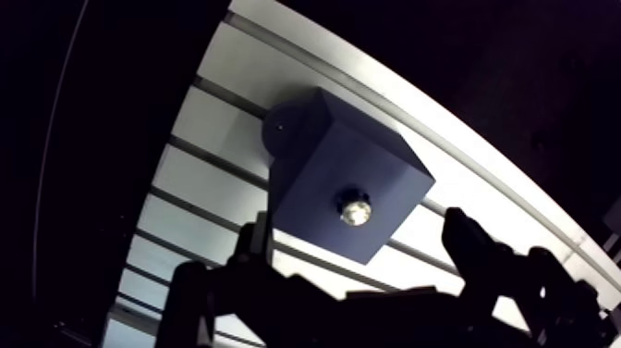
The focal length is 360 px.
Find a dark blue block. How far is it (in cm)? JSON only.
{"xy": [337, 151], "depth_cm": 18.8}
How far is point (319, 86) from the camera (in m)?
0.241
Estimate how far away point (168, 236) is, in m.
0.298
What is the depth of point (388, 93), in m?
0.246
